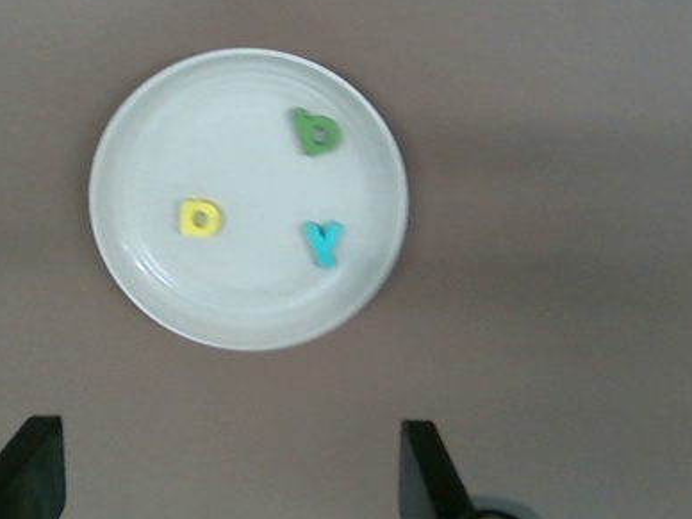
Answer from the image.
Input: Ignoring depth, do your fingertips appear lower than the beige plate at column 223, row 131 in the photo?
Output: yes
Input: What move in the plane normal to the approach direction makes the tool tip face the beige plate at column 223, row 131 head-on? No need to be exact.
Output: 1 inch to the left, 3 inches up
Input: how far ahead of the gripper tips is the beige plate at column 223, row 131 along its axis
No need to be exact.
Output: 11 inches
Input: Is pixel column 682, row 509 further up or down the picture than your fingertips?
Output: down
